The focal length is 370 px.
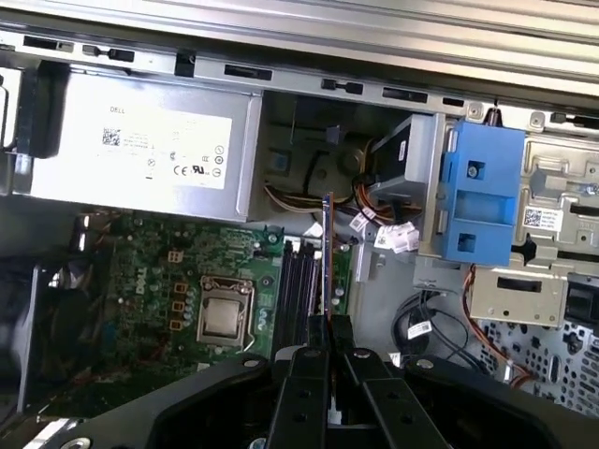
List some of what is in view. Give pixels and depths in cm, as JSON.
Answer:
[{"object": "processor", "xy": [222, 319], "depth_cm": 36.0}]

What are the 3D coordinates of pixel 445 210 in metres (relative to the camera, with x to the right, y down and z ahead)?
(0.088, -0.011, 0.222)

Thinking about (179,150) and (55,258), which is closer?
(179,150)

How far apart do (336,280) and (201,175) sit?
0.195 metres

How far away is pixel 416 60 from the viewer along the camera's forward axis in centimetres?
21.0

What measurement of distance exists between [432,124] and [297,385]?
0.183m

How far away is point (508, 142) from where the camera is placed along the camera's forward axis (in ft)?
0.712

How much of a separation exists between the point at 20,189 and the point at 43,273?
51mm

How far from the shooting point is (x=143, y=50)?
20.8 cm

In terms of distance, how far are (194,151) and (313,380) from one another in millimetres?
163

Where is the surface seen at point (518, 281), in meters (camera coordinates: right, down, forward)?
(0.136, 0.033, 0.229)

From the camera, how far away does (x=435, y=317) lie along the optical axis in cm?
38.9

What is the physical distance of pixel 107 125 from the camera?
21.7 cm

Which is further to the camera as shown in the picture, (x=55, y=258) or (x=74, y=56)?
(x=55, y=258)

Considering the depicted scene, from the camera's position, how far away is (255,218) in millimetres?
278

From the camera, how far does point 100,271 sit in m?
0.299

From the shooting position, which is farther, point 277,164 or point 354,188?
point 277,164

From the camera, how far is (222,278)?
0.362 m
